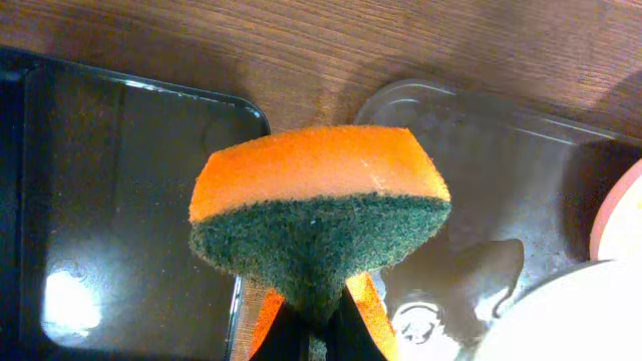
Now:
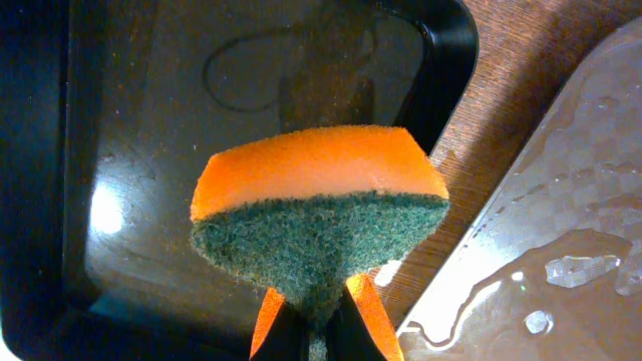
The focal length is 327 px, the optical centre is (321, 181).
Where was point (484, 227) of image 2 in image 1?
hidden
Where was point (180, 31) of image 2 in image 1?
[100, 136]
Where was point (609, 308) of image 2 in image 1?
[458, 287]
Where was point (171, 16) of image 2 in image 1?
[93, 127]
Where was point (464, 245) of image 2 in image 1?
hidden
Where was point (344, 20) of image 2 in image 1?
[206, 115]
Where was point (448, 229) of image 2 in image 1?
hidden
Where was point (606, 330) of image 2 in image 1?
[464, 306]
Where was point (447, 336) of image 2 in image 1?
hidden
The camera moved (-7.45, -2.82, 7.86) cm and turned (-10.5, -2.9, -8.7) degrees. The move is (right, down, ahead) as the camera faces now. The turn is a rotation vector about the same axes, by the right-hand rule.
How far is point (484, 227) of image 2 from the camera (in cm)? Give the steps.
Same point in image 1: hidden, so can't triangulate
Depth by eye: about 20.4 cm
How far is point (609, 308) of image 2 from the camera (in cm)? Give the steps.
Same point in image 1: (458, 287)
Lens distortion: small
With the camera's turn undone = (458, 287) rotated by (10.5, 2.9, 8.7) degrees = (458, 245)
Parallax in x = 458 - 609 = -151 px
Pixels from centre = 458 - 321 = 137 px
Depth = (focal length * move right - pixels from centre * move ahead) / parallax = (327 * (-7.45) - 137 * 7.86) / (-151) = (-2436.15 - 1076.82) / (-151) = -3512.97 / (-151) = 23.3 cm
